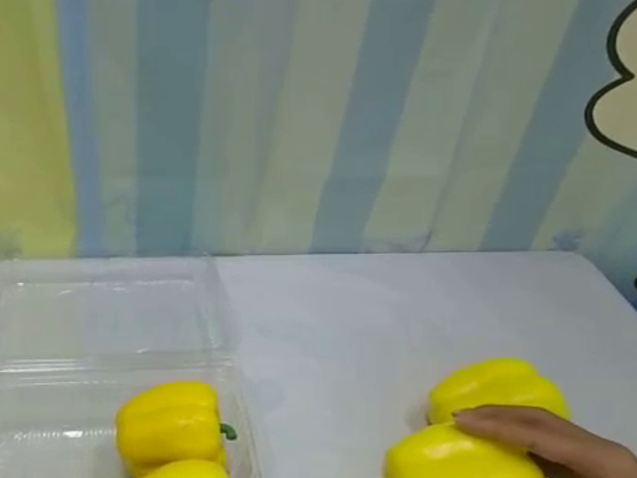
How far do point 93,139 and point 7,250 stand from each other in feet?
0.569

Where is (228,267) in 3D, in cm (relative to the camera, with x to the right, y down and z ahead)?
(-9.4, 3.2, 67.6)

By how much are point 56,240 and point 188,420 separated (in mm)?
288

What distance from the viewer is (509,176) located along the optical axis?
28.32 inches

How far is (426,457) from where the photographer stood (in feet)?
1.414

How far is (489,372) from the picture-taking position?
1.757ft

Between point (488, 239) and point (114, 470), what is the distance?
484 mm

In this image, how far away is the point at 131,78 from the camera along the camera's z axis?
51.9cm

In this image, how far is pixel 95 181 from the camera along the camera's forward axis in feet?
1.907

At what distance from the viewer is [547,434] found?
0.430 meters

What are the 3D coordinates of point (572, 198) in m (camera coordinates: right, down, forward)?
(0.250, -0.047, 0.750)

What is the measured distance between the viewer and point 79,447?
47.4 cm

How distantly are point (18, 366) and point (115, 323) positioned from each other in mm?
98

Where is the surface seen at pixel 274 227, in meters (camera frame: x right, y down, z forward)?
(-0.046, -0.013, 0.675)

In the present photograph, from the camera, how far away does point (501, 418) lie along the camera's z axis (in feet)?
1.433

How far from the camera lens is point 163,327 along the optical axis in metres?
0.590

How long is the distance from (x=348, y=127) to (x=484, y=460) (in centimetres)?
32.9
